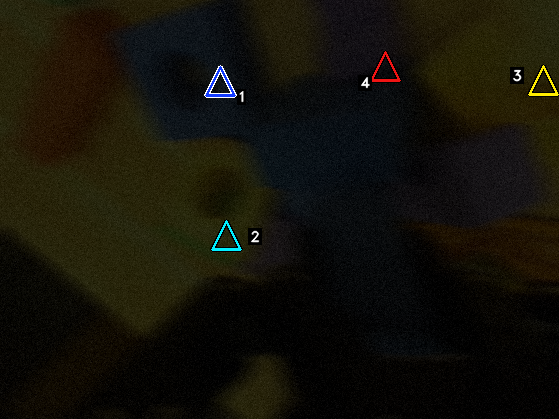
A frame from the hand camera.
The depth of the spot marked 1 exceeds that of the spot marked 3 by 1.3 inches.
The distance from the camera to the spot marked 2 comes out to 11.4 inches.
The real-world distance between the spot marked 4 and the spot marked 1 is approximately 3.8 inches.
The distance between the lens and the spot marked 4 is 8.2 inches.
